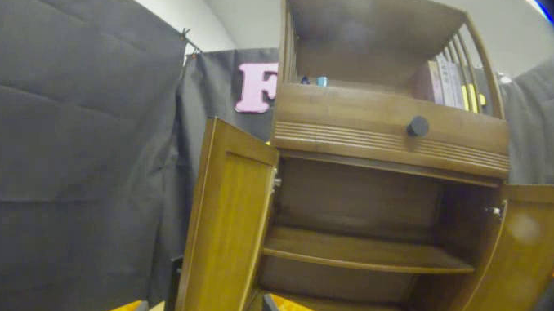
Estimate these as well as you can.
As far as I can tell, the black knob seen at 417,126 is 45 centimetres from the camera.
Looking through the camera, the spot at pixel 70,140 is about 56 centimetres away.
A straight line from the black knob seen at 417,126 to the spot at pixel 382,146 would be 9 centimetres long.
Comparing the spot at pixel 283,95 and the spot at pixel 129,106, the more distant object is the spot at pixel 129,106.
